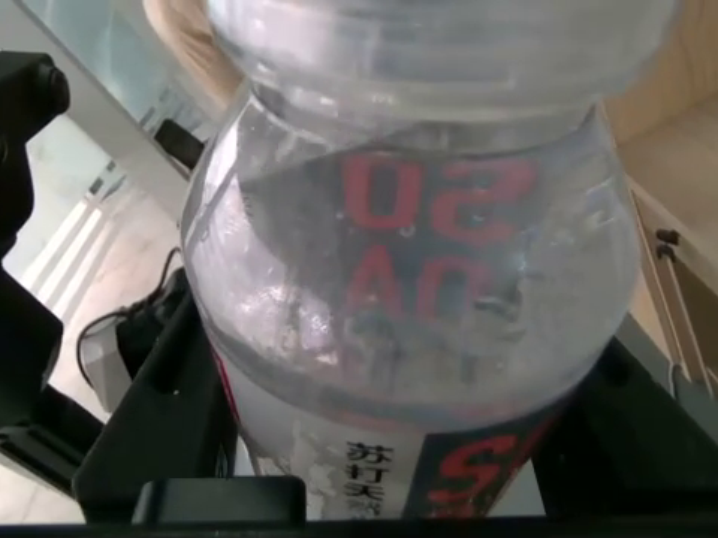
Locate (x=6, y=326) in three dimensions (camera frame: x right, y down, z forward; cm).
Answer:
(-15.9, 2.6, 20.9)

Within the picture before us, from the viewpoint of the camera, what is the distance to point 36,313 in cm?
22.4

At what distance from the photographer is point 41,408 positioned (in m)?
0.235

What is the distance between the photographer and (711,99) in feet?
2.470

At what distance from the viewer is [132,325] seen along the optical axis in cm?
54.1

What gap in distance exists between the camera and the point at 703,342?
0.983 m

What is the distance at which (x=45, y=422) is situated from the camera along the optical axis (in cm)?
23.8

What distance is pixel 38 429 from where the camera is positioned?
0.775 ft

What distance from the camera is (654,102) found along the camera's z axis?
75.2cm

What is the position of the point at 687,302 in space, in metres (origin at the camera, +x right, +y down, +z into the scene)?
(0.588, 0.060, 0.918)

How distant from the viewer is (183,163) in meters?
1.740
